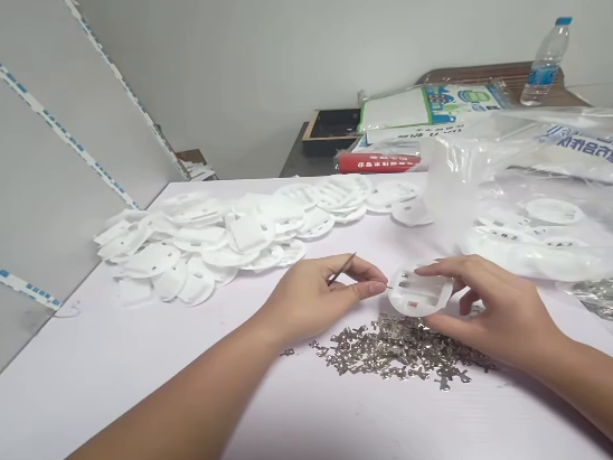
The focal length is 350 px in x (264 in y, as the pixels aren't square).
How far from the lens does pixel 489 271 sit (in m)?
0.255

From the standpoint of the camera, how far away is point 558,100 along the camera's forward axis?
104.7cm

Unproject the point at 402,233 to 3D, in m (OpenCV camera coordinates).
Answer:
(0.133, 0.009, 0.483)

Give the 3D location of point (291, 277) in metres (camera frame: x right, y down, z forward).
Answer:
(-0.012, 0.056, 0.299)

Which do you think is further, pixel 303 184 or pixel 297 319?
pixel 303 184

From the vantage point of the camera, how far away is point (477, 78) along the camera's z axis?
1.139 m

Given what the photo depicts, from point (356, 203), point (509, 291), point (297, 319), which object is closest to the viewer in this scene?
point (509, 291)

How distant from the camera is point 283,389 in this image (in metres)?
0.297

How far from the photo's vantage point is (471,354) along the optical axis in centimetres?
29.7

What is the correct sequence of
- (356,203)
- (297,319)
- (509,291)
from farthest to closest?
(356,203) > (297,319) > (509,291)

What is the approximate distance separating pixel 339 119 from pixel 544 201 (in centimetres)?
86.0

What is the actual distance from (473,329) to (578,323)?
0.506ft

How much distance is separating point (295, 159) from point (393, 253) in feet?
2.125

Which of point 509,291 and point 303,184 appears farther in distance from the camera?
point 303,184

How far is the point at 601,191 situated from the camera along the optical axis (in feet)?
1.468

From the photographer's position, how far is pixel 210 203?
0.480m

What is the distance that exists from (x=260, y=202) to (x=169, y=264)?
0.518ft

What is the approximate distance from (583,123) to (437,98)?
2.306 ft

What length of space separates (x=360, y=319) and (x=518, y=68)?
1.271m

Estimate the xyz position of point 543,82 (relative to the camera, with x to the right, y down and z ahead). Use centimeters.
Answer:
(60.0, -48.6, 93.9)

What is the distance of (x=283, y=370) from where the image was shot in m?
0.318

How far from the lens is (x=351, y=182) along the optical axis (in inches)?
20.19

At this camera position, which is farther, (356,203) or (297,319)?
(356,203)
